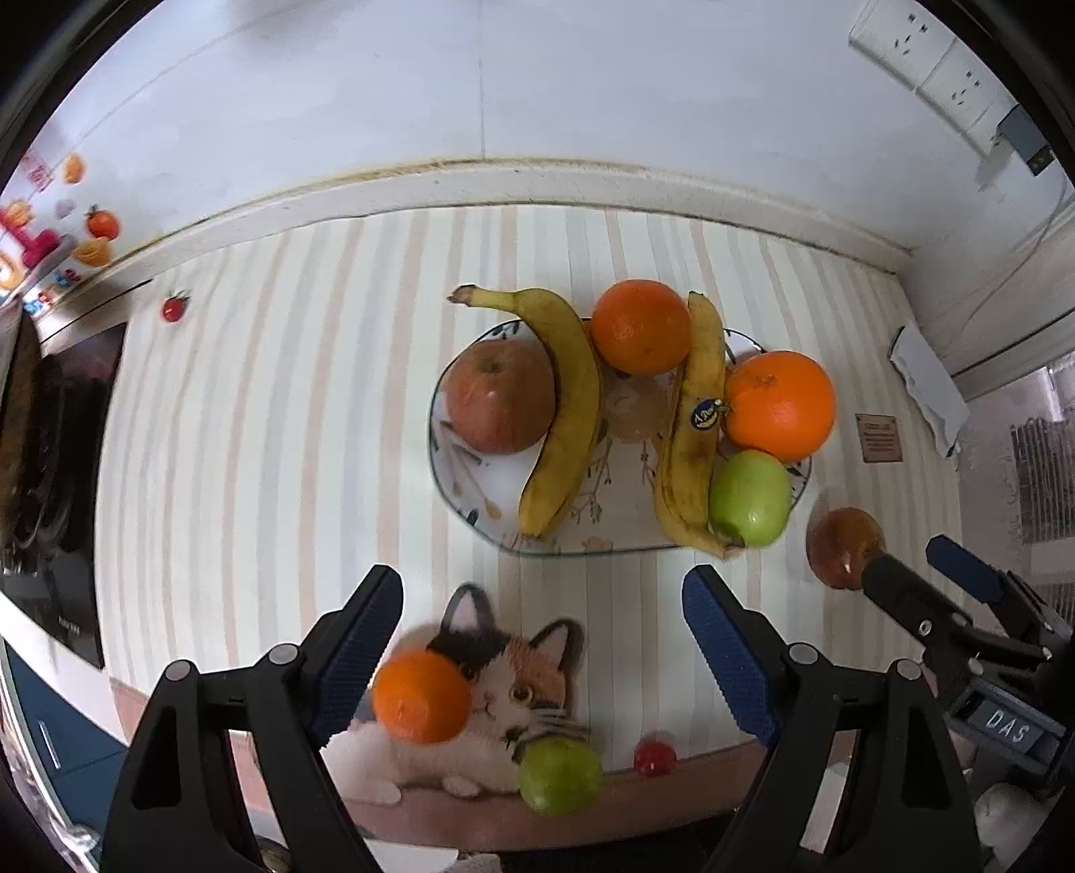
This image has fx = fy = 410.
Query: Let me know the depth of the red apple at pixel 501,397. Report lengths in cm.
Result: 21.4cm.
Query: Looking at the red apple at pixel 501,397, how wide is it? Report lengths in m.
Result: Best guess: 0.064m.
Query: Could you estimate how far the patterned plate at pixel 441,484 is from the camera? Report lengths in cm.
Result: Somewhere near 24.4cm.
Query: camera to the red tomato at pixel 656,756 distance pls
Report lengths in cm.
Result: The red tomato at pixel 656,756 sits about 22.2cm away.
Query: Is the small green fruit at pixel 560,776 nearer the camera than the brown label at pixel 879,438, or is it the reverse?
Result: The small green fruit sits closer.
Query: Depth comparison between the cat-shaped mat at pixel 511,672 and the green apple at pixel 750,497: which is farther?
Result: The cat-shaped mat is further.
